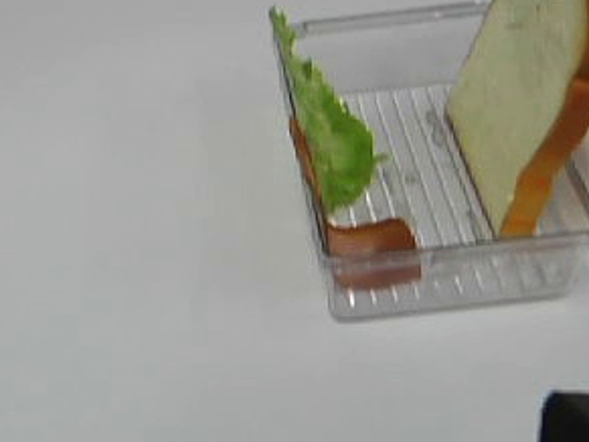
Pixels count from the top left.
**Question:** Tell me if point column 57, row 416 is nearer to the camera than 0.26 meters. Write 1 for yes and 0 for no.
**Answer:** 0

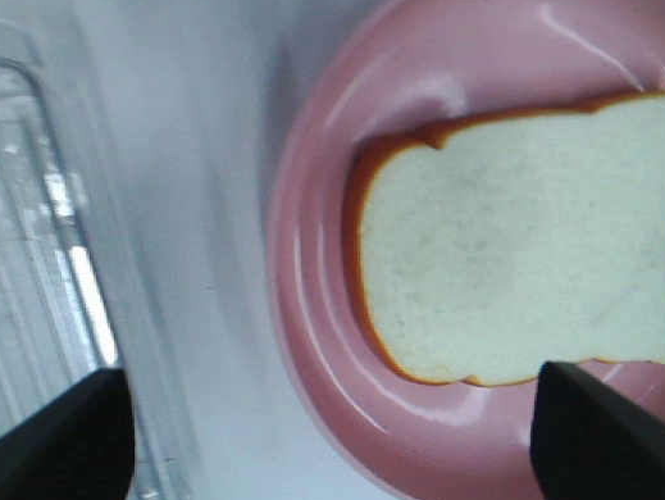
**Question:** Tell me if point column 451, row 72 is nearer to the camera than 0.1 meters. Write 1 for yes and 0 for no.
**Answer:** 0

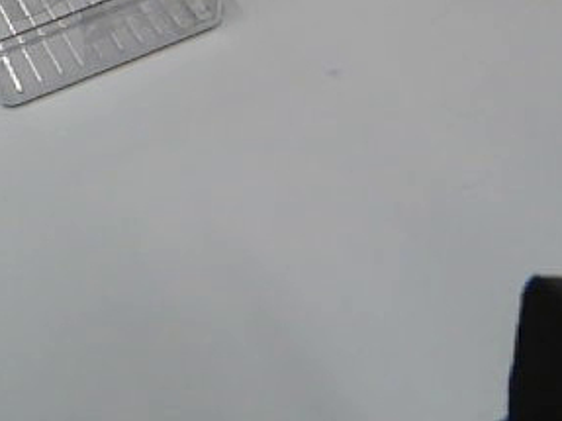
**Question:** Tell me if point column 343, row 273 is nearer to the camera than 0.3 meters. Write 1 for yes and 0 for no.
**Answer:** 0

